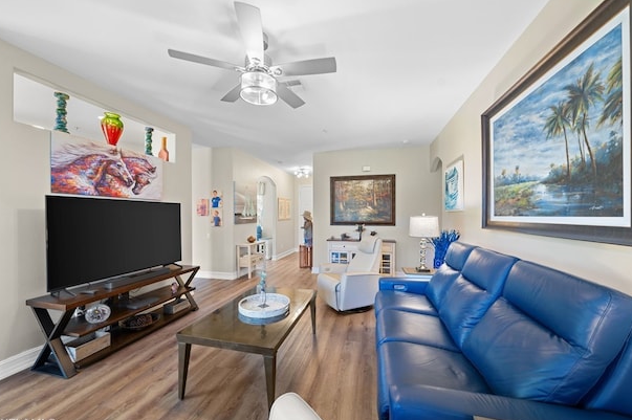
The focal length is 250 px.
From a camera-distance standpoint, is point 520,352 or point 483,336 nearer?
point 520,352

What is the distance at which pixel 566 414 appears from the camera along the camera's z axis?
88 cm

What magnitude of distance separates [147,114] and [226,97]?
1.73 m

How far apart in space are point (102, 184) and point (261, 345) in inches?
101

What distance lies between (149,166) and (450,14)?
361 centimetres

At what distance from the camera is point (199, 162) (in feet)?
17.5

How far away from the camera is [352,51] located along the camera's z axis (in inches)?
84.6

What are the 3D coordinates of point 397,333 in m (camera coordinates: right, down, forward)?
(0.58, 0.88, 1.75)

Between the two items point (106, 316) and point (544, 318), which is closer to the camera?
point (544, 318)

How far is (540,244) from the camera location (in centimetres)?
164

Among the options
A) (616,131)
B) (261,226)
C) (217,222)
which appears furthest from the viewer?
(261,226)

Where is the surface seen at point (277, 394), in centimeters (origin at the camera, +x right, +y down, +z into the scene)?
(-29, 138, 184)

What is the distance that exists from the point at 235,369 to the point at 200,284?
2.96 metres

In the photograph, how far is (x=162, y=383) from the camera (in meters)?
1.97

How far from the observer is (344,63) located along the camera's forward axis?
7.56 ft

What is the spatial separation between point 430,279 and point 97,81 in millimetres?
4189

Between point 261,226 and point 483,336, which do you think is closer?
point 483,336

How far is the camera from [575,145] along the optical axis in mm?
1315

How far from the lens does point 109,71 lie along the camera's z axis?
2.50 meters

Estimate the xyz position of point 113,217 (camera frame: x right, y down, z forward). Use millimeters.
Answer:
(-2098, 79, 2614)

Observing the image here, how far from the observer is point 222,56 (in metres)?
2.23

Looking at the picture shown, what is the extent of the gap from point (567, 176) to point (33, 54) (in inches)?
165

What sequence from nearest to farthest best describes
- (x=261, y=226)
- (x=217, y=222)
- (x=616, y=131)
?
(x=616, y=131)
(x=217, y=222)
(x=261, y=226)
